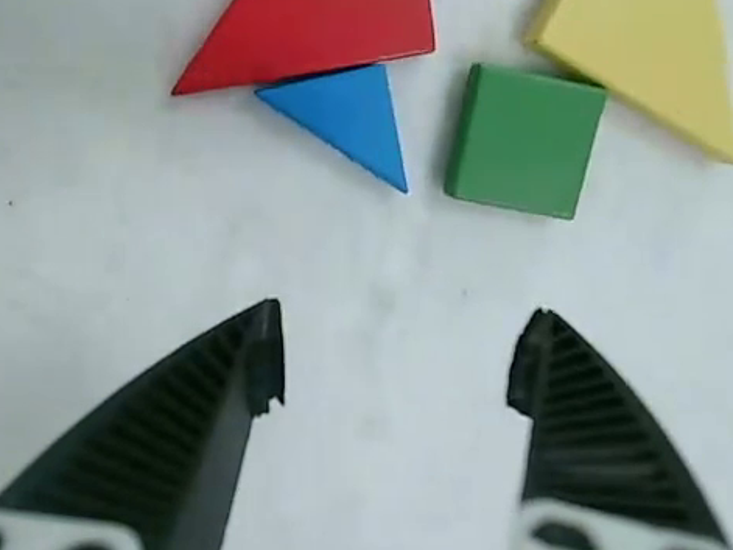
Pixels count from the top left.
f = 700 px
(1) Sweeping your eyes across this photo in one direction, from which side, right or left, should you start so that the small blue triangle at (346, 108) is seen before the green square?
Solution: left
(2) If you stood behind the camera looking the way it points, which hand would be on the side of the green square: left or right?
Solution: right
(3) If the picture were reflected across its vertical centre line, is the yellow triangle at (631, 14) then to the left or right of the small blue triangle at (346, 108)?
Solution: left
